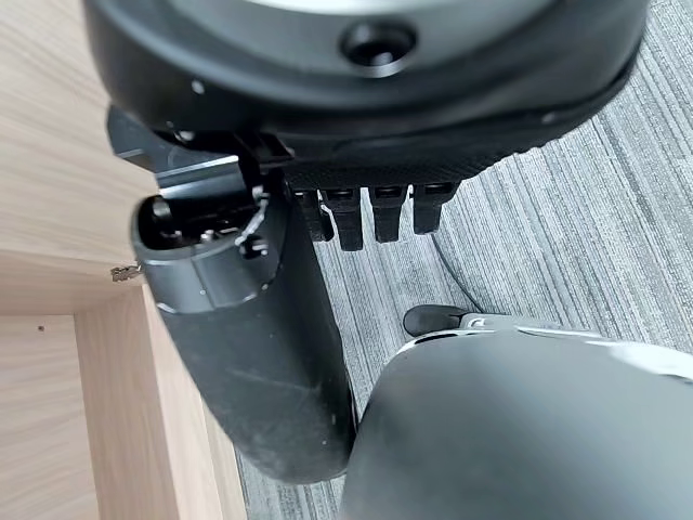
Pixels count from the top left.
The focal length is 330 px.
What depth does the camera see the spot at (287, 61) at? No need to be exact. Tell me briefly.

4 cm from the camera.

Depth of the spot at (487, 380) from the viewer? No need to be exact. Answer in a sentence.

The depth is 9 cm.

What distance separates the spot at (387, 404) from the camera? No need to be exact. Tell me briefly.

Looks like 10 cm.

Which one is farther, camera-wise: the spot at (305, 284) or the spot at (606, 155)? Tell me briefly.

The spot at (606, 155), by depth.

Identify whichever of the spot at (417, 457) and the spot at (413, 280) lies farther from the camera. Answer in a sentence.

The spot at (413, 280) lies farther out.

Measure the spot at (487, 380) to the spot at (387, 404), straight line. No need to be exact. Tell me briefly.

Best guess: 3 cm.

